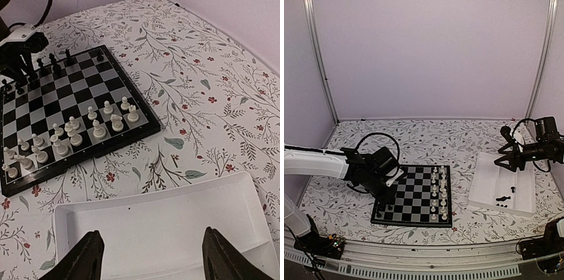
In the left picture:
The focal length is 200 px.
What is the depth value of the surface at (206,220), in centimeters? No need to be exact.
about 24 cm
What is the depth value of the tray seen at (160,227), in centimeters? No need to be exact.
about 24 cm
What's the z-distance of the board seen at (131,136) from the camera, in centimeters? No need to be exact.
about 30 cm
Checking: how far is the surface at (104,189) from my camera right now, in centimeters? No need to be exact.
about 28 cm
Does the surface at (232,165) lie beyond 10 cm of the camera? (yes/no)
yes
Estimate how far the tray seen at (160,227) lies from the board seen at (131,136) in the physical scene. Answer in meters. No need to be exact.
about 0.14 m
